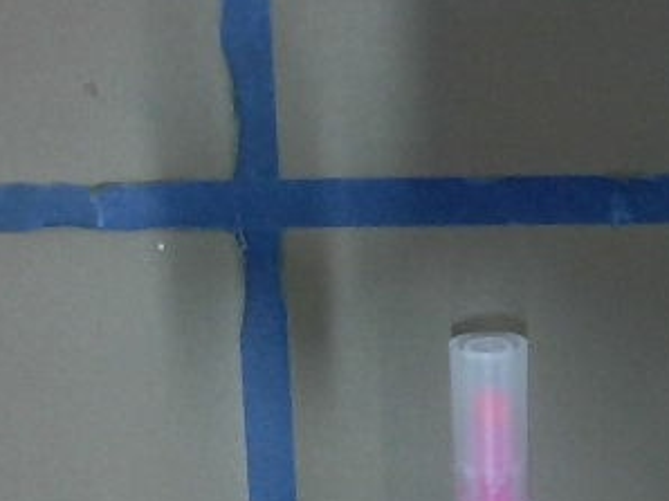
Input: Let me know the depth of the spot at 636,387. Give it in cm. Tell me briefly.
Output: Close to 20.8 cm.
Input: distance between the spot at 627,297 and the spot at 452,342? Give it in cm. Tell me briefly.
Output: About 3.6 cm, straight-line.
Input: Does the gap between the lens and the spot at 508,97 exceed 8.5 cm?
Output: yep
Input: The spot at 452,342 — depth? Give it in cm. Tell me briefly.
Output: 21.0 cm, roughly.
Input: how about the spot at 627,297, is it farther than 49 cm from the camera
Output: nope
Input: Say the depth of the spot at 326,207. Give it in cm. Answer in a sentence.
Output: I'd estimate 20.7 cm.
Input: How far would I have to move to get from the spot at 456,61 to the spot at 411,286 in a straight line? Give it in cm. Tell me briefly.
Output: About 4.6 cm.
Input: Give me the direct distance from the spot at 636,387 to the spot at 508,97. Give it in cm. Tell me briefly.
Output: About 6.5 cm apart.
